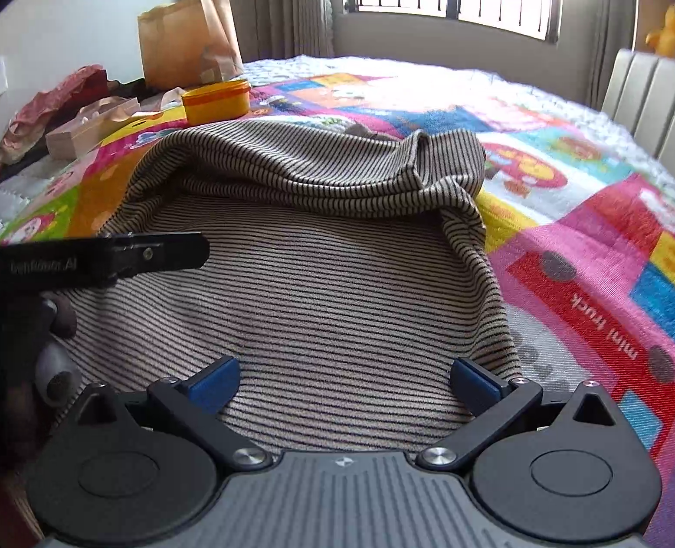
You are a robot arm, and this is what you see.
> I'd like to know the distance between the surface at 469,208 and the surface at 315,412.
14.8 centimeters.
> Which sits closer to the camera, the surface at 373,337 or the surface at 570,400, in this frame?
The surface at 570,400.
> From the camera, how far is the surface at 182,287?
18.7 centimeters.
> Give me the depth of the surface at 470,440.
5.9 centimeters.
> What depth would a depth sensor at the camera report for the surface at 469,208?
18.8 centimeters.
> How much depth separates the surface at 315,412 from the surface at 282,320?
3.4 centimeters.
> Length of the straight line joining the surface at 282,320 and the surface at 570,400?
13.6 centimeters.
